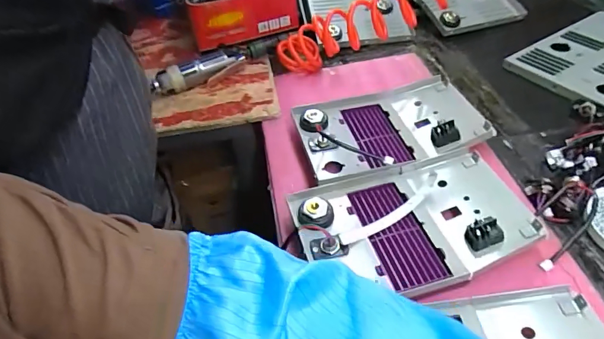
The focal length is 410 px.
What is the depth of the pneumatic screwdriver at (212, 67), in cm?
67.6
